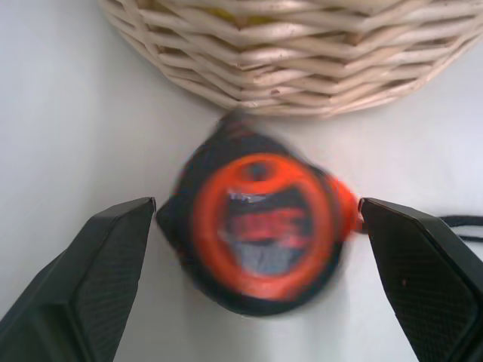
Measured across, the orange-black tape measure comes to 5.3 centimeters.
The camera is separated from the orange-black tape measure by 7.7 centimeters.
